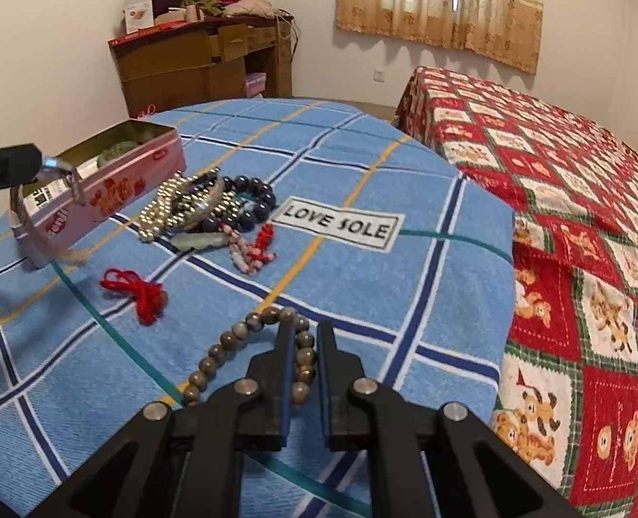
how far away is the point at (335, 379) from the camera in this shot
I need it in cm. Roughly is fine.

8 centimeters.

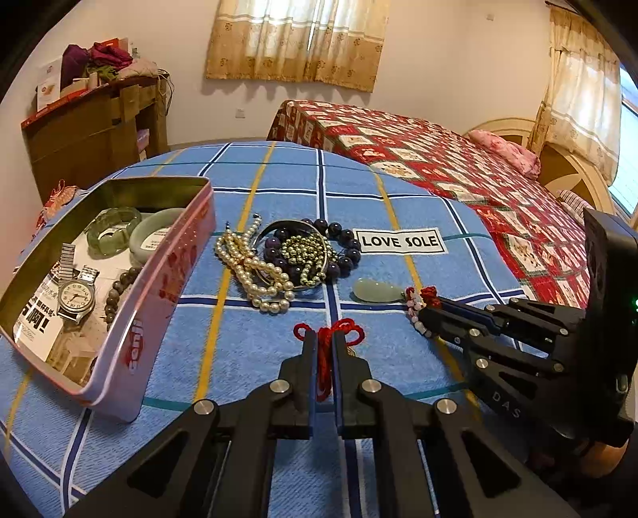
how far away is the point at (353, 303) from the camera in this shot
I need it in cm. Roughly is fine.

18 centimeters.

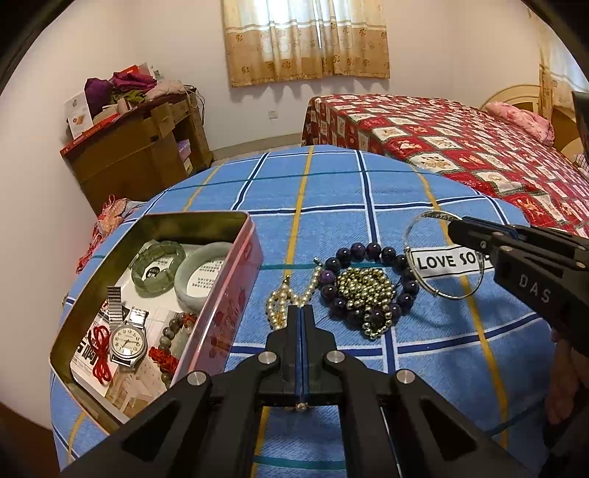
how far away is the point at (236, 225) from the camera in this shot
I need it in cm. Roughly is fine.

20 centimeters.

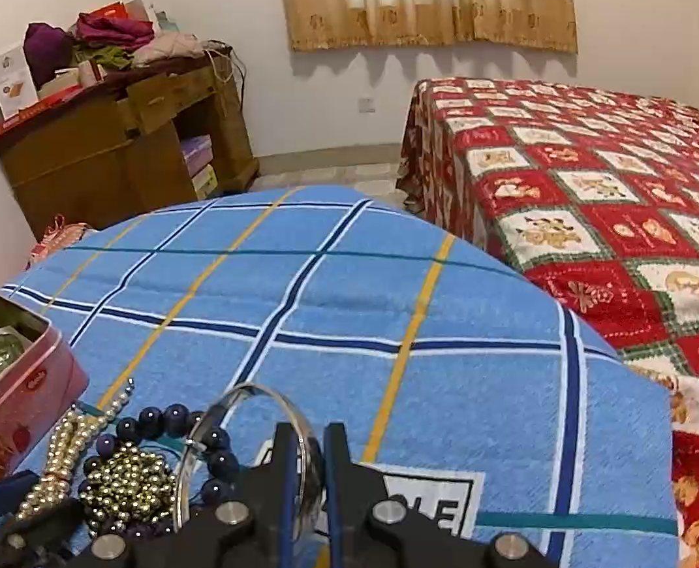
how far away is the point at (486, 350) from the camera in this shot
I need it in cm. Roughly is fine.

17 centimeters.

